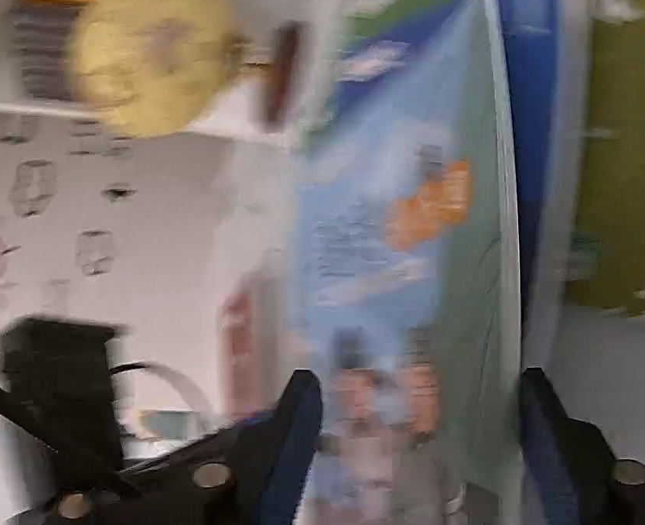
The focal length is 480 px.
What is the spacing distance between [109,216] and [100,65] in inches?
58.20

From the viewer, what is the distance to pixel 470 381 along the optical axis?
13.3cm

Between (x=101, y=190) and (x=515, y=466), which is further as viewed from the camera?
(x=101, y=190)

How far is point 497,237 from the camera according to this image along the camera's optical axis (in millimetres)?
127

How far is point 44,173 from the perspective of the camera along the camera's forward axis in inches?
66.07

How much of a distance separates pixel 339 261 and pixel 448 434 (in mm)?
106

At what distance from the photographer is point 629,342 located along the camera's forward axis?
0.109 meters

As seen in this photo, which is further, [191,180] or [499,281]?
[191,180]

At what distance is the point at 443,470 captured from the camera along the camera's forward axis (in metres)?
0.142

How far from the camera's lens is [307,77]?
1.443 ft

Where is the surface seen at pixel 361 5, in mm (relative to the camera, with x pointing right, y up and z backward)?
(19, 158, -263)

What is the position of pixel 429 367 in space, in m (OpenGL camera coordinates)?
(0.035, -0.035, -0.154)

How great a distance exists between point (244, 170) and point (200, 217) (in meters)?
1.222

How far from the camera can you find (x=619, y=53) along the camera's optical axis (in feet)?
0.369

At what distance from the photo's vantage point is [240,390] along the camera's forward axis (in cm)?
49.5

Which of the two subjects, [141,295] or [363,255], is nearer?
[363,255]

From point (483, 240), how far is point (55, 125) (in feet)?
6.834
